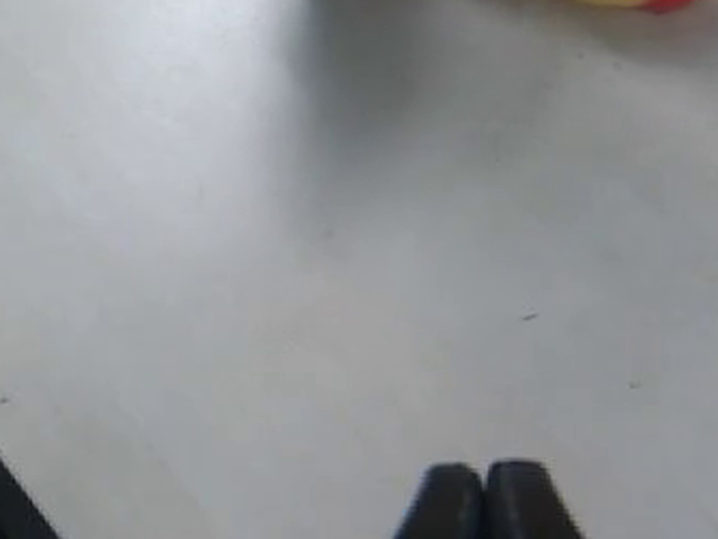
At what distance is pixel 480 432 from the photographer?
332 millimetres

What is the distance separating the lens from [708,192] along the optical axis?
32.2cm

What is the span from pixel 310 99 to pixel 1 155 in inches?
5.14

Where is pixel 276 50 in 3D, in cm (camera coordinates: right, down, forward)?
(-3.0, -8.1, 39.8)

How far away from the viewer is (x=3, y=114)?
0.439m

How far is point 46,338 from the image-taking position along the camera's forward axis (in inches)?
15.91

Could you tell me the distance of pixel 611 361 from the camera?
0.321 metres

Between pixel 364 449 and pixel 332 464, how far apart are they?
0.039ft

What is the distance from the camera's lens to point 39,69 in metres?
0.438

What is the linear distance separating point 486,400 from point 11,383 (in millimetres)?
180

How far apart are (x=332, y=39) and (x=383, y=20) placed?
0.021m

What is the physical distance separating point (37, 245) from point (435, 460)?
0.586 feet

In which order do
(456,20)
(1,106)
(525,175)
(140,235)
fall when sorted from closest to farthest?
(525,175), (456,20), (140,235), (1,106)

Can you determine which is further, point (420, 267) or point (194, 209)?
point (194, 209)

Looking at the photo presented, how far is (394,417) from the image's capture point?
34.4 cm

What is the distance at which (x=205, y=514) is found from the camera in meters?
0.361

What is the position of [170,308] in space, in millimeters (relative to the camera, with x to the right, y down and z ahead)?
(-66, 14, 387)

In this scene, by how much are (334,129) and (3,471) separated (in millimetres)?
171

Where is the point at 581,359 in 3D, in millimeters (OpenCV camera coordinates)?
(69, 28, 325)

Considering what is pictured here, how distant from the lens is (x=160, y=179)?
15.85 inches

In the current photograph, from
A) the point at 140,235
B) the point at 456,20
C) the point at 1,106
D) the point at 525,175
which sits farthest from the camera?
the point at 1,106

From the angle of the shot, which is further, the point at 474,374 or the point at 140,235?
the point at 140,235

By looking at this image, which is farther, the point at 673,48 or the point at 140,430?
the point at 140,430
